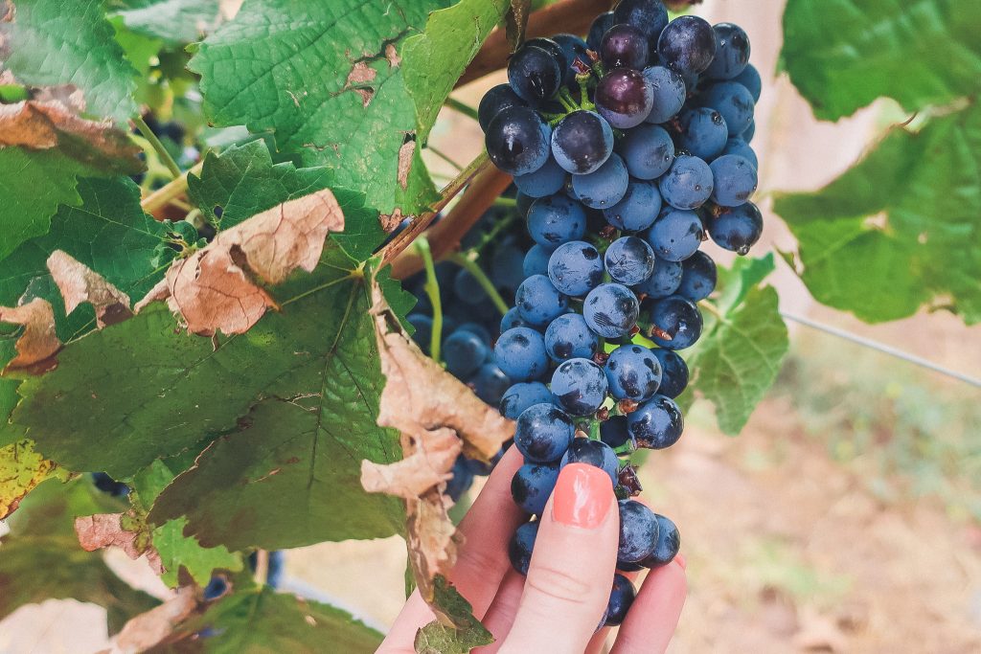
* **the green stem at x=432, y=295 distance from viewpoint (centimeters):** 32
* **lens-to-dried brown leaf at x=247, y=266 distance (centimeters):** 24
* **the green stem at x=432, y=295 → the single grape at x=518, y=140 length (centimeters):** 9
* **camera-to-single grape at x=518, y=140 distance (centimeters):** 24
